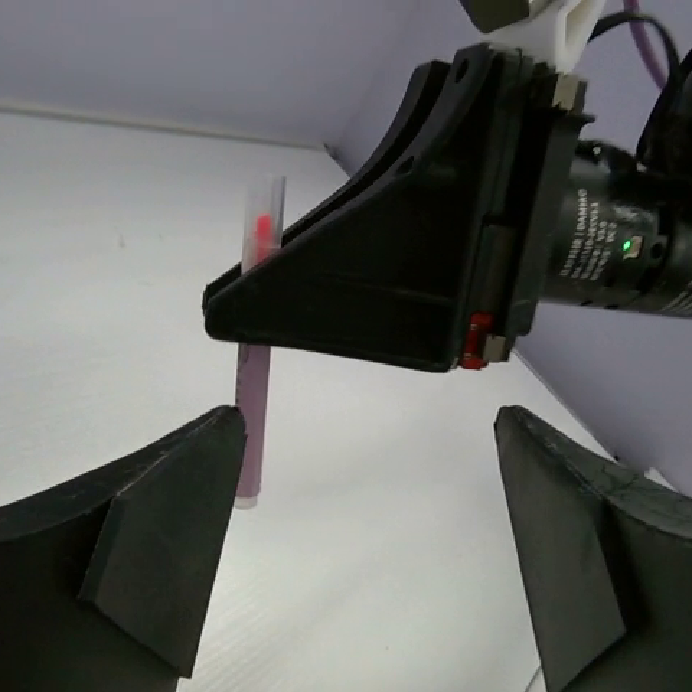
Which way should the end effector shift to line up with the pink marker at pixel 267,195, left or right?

Left

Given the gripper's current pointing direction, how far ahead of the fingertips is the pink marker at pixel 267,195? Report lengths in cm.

Approx. 7.4 centimeters

